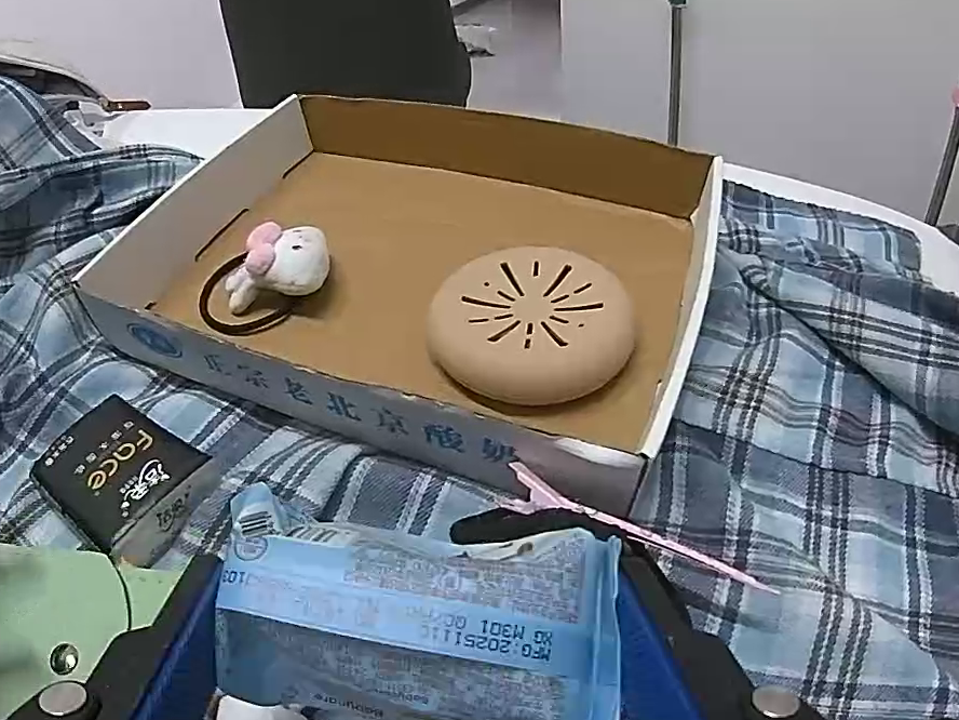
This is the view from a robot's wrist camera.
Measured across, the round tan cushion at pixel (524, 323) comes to 7.9 centimeters.
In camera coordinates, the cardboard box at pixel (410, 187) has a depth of 34.7 centimeters.
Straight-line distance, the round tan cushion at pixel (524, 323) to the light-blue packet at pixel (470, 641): 16.8 centimeters.
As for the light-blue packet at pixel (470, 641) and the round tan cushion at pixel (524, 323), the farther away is the round tan cushion.
